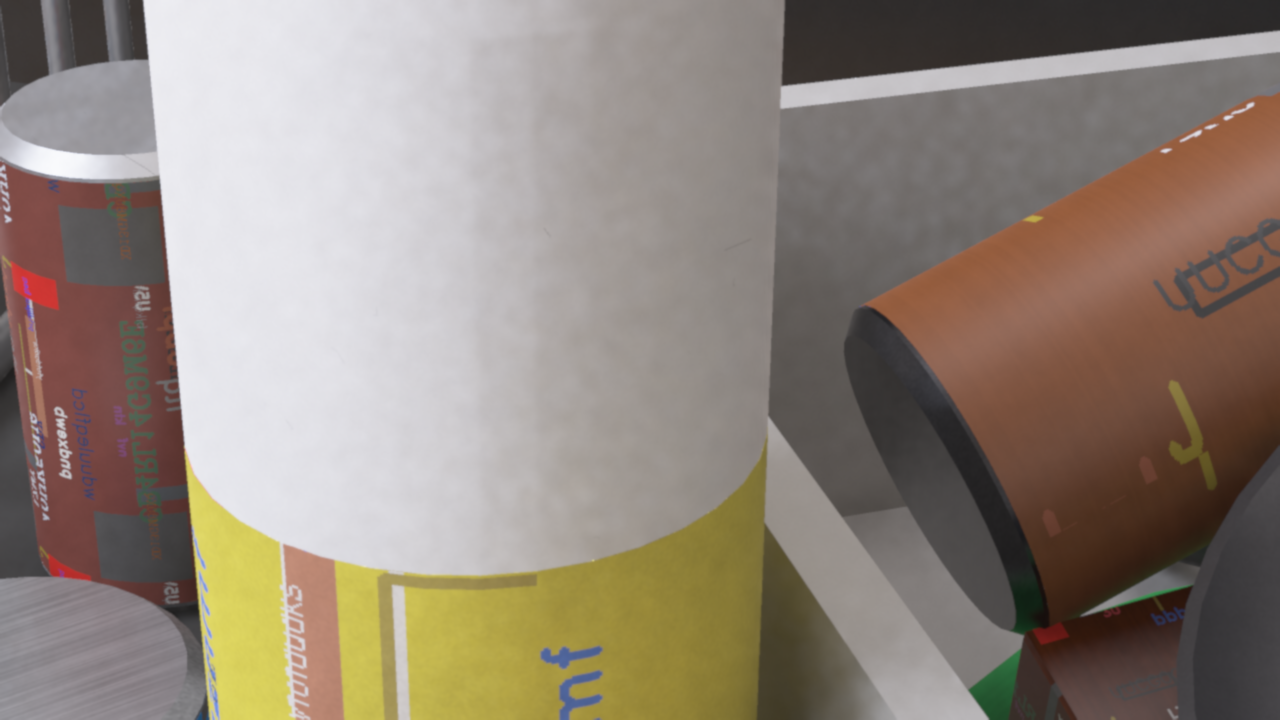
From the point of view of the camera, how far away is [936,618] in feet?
1.93

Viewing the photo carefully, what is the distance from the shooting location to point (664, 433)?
328mm

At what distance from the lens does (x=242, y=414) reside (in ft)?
1.08

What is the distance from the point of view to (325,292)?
0.31 m

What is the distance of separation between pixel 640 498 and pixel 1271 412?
0.547 feet

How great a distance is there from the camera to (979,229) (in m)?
0.60

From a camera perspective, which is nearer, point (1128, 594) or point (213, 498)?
point (213, 498)

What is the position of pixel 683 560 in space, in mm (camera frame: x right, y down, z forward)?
(6, 28, 341)

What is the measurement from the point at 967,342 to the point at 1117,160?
0.563ft

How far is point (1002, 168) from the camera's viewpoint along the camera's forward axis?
593 mm

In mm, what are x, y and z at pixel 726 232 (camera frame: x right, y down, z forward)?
(12, -17, 323)

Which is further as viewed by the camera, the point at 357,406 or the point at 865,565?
the point at 865,565

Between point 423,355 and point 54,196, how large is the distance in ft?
0.82

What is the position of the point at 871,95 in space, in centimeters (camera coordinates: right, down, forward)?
(5.5, -6.3, 57.4)

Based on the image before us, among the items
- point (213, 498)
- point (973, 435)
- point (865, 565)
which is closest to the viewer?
point (213, 498)

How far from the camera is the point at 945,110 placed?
0.58m

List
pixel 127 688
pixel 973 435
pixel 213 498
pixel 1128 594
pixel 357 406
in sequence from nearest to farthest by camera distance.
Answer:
pixel 357 406, pixel 213 498, pixel 973 435, pixel 127 688, pixel 1128 594

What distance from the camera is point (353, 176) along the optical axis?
11.84 inches

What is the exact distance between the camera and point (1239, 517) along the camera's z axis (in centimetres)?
43.4

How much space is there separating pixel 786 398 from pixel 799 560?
21.1 centimetres

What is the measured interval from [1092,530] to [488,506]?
0.16 metres

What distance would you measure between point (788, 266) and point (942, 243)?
0.04 meters

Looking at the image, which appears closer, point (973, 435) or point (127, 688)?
point (973, 435)
